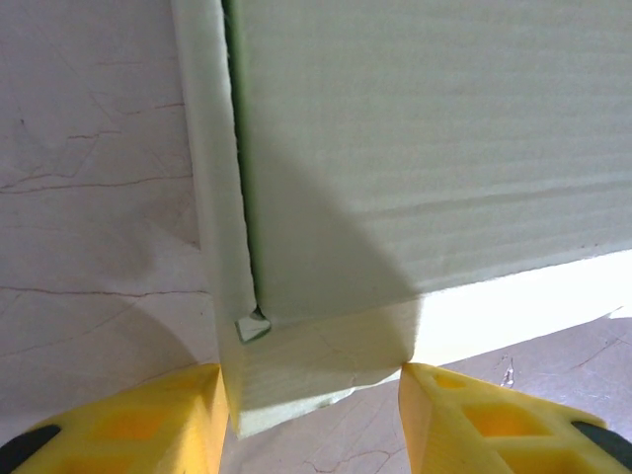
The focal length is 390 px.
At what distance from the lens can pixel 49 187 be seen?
0.251ft

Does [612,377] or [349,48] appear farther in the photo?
[612,377]

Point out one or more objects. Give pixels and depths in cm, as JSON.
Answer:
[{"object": "paper box", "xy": [425, 148], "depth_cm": 5.9}]

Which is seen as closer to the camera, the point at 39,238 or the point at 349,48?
the point at 349,48

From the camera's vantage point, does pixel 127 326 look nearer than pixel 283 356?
No

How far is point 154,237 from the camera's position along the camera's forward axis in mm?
85

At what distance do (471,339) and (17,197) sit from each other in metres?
0.106

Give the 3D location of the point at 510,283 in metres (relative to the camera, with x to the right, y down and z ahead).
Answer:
(0.036, 0.008, 0.070)

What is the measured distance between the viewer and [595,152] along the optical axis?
0.071m

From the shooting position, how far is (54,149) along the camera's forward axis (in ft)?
0.249

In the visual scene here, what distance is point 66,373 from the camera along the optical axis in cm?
8.2

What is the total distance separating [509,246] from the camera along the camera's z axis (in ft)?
0.218

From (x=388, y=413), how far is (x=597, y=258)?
71 millimetres

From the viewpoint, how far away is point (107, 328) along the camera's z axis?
8.4cm

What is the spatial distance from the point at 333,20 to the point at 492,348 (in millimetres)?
110

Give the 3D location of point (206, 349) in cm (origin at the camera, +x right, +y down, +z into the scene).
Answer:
(-2.5, 2.7, 9.3)

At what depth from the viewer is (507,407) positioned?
0.228 feet

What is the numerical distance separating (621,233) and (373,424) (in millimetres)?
80
